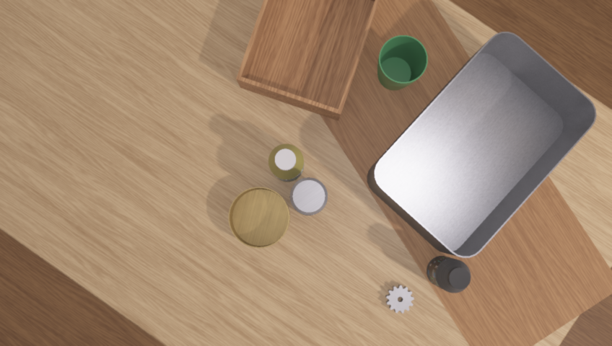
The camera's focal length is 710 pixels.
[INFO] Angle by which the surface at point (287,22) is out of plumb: 90 degrees
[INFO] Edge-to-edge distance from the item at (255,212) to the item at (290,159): 2.0 cm
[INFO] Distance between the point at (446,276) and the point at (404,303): 11.8 cm
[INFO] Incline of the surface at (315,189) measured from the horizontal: 0 degrees
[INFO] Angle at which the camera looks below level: 86 degrees
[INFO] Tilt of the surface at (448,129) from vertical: 90 degrees
